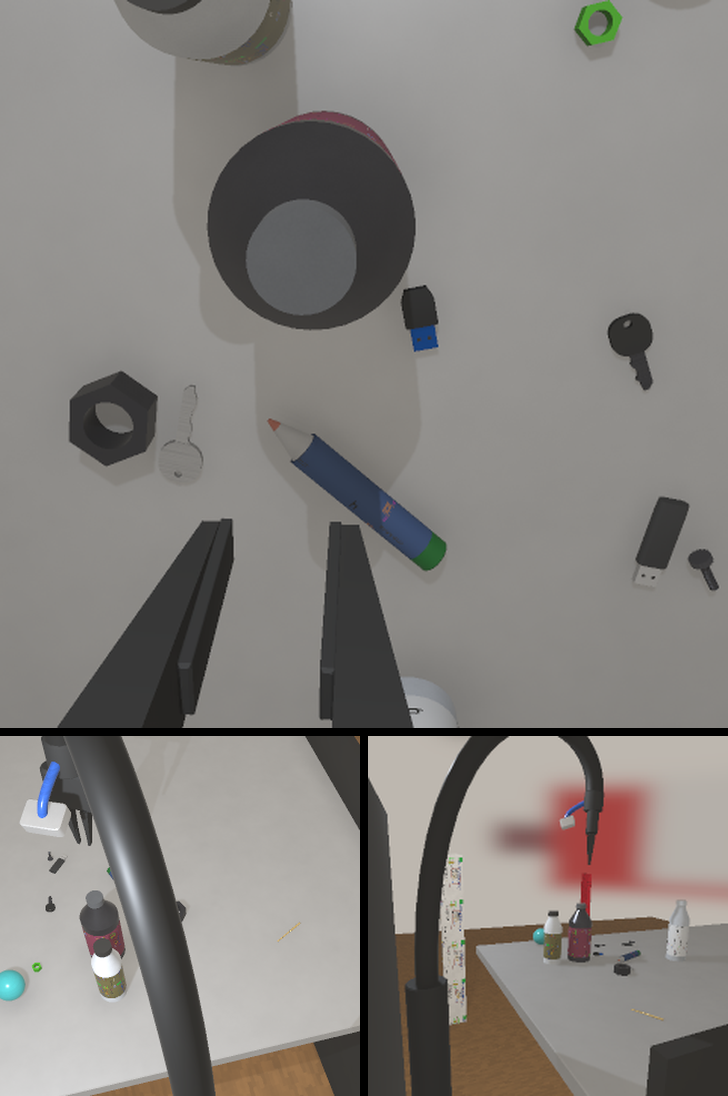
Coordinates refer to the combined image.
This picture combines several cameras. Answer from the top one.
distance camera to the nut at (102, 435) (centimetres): 41.1
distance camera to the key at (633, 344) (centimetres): 40.4
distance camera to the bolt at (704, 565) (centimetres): 43.5
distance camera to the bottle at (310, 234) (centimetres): 21.8
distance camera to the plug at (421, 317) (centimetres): 39.4
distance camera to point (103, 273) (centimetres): 39.3
